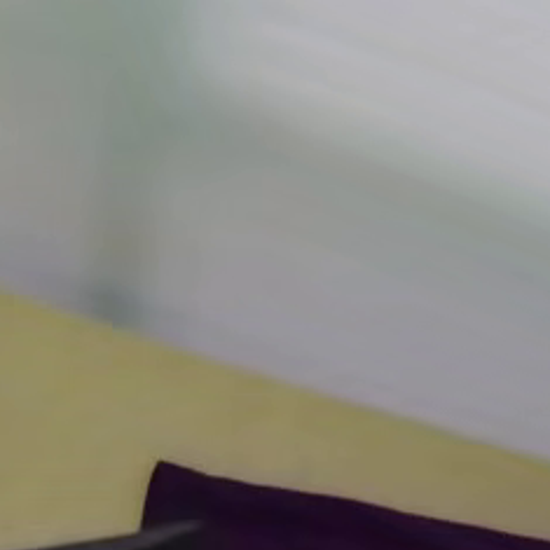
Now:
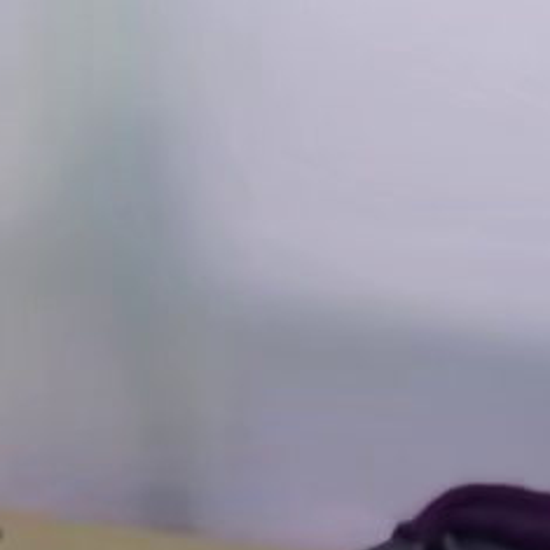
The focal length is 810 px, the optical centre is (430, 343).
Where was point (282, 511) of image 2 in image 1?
[219, 326]
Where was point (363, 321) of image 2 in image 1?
[347, 147]
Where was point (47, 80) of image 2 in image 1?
out of view
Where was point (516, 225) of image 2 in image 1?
[518, 85]
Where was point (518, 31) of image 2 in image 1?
out of view
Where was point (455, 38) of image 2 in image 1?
out of view
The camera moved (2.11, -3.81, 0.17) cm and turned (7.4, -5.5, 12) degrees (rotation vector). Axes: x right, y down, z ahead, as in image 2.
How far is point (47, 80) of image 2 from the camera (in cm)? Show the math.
In image 1: out of view, so can't triangulate
Depth ~ 41.5 cm
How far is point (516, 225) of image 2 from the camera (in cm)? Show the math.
In image 1: (518, 85)
Lens distortion: too large to triangulate
Depth ~ 50.3 cm
